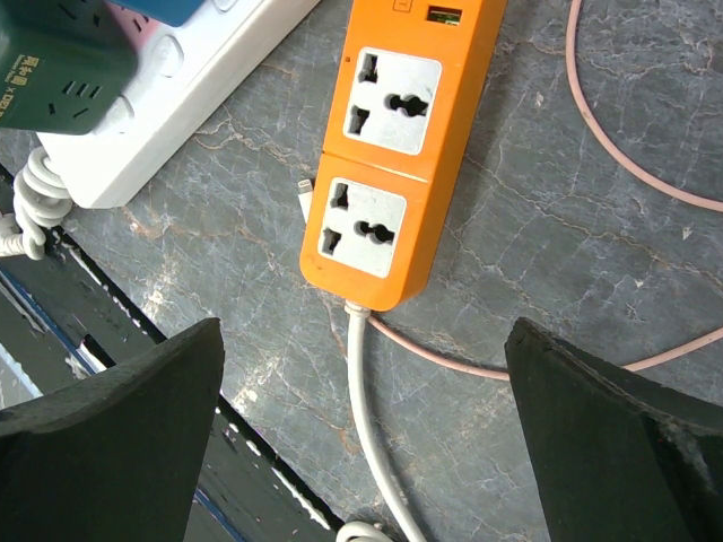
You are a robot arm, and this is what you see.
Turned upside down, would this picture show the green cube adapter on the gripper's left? No
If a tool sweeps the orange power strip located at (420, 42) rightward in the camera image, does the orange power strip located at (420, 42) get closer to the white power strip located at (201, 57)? No
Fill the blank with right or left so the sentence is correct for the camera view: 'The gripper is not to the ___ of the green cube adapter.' Left
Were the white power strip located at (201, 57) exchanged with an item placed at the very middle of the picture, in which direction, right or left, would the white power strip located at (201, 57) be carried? Right
